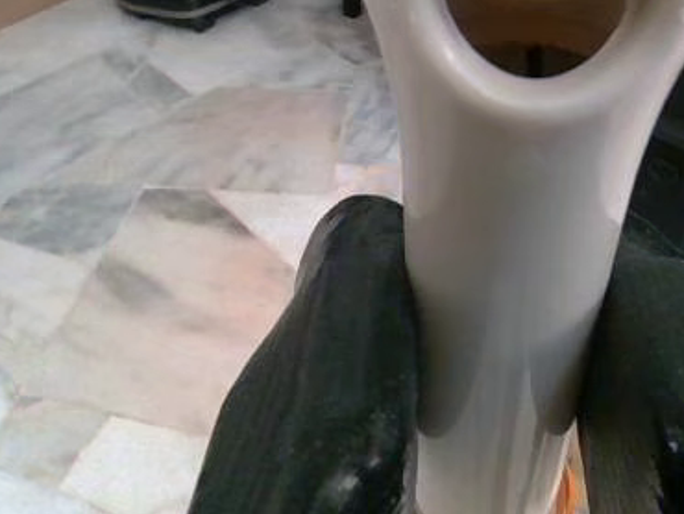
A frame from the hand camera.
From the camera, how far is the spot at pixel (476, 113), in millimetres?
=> 60
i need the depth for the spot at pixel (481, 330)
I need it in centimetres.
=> 7.4
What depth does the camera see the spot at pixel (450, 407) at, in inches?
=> 3.2
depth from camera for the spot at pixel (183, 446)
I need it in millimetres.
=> 935
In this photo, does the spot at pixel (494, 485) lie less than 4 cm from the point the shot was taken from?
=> no
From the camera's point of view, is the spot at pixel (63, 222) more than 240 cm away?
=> no
